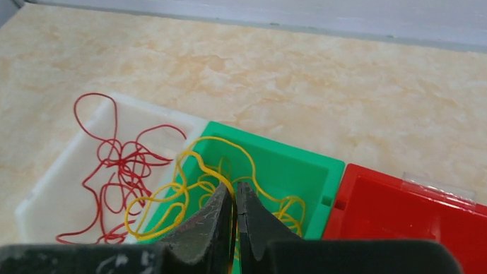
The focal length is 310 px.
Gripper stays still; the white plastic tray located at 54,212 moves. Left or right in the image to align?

Right.

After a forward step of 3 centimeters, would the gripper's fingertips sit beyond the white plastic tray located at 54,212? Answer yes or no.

No.

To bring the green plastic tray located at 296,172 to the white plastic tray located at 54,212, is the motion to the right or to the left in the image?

Left.

